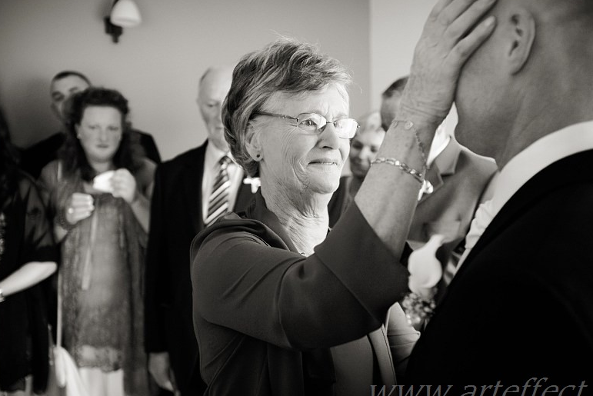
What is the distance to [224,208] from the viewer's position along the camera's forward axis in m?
3.03

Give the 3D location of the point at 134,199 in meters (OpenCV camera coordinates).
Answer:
(-0.88, 0.01, 3.30)

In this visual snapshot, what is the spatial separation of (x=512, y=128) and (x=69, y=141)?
3.02m

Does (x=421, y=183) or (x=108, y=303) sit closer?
(x=421, y=183)

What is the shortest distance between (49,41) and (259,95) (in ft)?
11.3

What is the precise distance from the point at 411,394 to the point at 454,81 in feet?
1.31

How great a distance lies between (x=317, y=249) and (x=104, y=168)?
2776mm

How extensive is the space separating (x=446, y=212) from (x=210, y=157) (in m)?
1.30

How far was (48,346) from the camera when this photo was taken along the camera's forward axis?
320cm

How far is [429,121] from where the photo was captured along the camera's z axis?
2.59ft

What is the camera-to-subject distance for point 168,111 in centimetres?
471

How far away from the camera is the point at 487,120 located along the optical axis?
772 mm

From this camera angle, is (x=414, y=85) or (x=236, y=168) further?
(x=236, y=168)

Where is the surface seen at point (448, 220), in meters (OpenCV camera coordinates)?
(0.63, 0.09, 2.52)

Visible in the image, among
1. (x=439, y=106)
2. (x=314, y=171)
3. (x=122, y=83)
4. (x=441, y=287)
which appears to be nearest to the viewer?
(x=439, y=106)

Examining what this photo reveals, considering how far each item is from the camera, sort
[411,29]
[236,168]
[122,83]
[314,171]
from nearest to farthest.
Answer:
[314,171]
[236,168]
[122,83]
[411,29]

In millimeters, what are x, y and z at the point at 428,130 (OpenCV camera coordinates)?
(173, -89, 797)

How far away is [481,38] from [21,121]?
13.1ft

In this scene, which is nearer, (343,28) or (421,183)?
(421,183)

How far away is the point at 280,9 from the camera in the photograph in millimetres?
5333

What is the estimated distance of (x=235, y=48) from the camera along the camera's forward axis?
16.6ft

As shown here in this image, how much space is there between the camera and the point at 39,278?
10.3 feet

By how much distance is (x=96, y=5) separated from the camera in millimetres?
4350
